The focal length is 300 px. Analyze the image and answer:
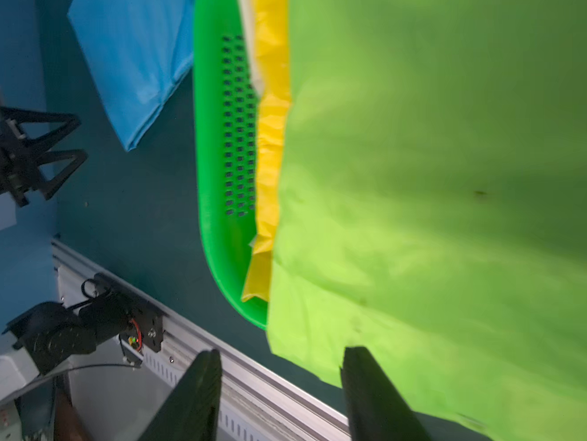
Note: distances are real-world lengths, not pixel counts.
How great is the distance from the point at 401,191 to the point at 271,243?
0.131 meters

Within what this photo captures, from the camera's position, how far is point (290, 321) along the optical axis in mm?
181

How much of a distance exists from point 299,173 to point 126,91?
1.155ft

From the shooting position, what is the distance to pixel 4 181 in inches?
12.29

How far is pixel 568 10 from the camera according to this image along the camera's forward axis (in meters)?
0.102

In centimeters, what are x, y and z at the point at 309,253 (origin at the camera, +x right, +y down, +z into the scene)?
(0.8, 1.6, 16.3)

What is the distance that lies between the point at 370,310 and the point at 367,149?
0.234ft

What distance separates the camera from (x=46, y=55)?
518 mm

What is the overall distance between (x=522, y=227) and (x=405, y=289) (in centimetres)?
4.9

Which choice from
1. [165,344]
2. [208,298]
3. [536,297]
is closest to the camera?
[536,297]

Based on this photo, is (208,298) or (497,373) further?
(208,298)

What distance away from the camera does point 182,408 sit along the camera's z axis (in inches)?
2.70

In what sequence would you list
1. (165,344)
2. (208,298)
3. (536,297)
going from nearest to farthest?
(536,297), (208,298), (165,344)

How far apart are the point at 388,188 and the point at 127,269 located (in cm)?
48.8

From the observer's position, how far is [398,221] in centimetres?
13.6

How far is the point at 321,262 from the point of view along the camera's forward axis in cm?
15.9

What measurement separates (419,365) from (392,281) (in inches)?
1.50

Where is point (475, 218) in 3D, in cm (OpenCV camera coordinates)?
(7.1, -0.1, 12.3)

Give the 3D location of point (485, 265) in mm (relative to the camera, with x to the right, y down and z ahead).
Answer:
(76, 17, 126)

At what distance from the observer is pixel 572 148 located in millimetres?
106

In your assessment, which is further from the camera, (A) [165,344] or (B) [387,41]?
(A) [165,344]

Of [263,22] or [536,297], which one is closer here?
[536,297]

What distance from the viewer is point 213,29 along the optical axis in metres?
0.209
